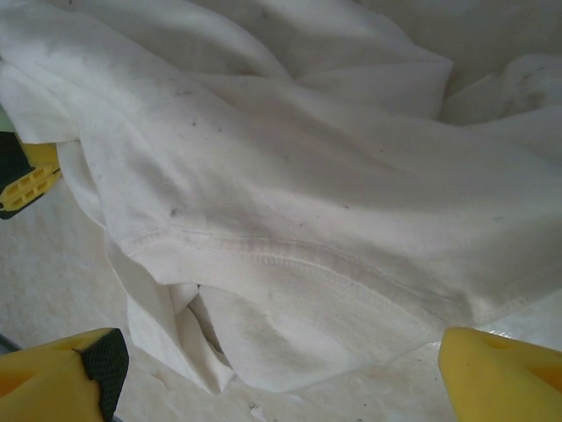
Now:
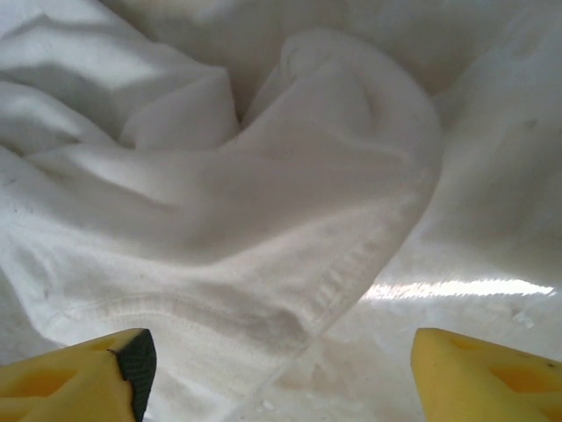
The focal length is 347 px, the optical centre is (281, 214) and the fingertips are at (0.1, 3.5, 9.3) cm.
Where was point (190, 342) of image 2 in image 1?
[341, 299]
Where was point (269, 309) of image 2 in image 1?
[447, 289]
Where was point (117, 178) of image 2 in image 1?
[328, 119]
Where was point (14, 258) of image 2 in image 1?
[132, 168]
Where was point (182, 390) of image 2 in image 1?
[282, 343]
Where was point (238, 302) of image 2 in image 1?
[415, 275]
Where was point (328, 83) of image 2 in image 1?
out of view
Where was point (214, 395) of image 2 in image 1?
[341, 354]
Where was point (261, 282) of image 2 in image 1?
[447, 263]
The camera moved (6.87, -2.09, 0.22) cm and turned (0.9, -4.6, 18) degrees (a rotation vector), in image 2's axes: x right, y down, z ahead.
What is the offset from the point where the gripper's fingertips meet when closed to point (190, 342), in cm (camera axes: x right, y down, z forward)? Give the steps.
Match in image 1: (341, 299)
Lens distortion: small
Corrected for the turn = (341, 299) rotated by (-0.9, 4.6, -18) degrees = (395, 279)
Shift in x = 395 - 190 = 205 px
Pixels from centre = 395 - 281 = 114 px
Depth = (focal length * move right - pixels from centre * move ahead) / shift = (347 * 6.87 - 114 * 0.22) / 205 = (2383.89 - 25.08) / 205 = 2358.81 / 205 = 11.5 cm
Right of the camera = (x - centre x) * depth / focal length = (190 - 281) * 11.5 / 347 = -3.0 cm
Down from the camera = (y - centre y) * depth / focal length = (342 - 214) * 11.5 / 347 = 4.2 cm
From the fingertips = (right, down, depth) - fingertips = (-3.0, 4.2, 11.5) - (0.1, 3.5, 9.3) = (-3.1, 0.7, 2.2) cm
Between the fingers? no
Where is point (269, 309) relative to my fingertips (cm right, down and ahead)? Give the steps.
Match in image 1: (447, 289)
Lens distortion: small
Corrected for the turn = (447, 289) rotated by (-0.9, 4.6, -18) degrees = (500, 236)
Shift in x = 500 - 269 = 231 px
Pixels from centre = 500 - 281 = 219 px
Depth = (focal length * move right - pixels from centre * move ahead) / shift = (347 * 6.87 - 219 * 0.22) / 231 = (2383.89 - 48.18) / 231 = 2335.71 / 231 = 10.1 cm
Right of the camera = (x - centre x) * depth / focal length = (269 - 281) * 10.1 / 347 = -0.3 cm
Down from the camera = (y - centre y) * depth / focal length = (309 - 214) * 10.1 / 347 = 2.8 cm
From the fingertips = (right, down, depth) - fingertips = (-0.3, 2.8, 10.1) - (0.1, 3.5, 9.3) = (-0.4, -0.7, 0.8) cm
Between the fingers? maybe
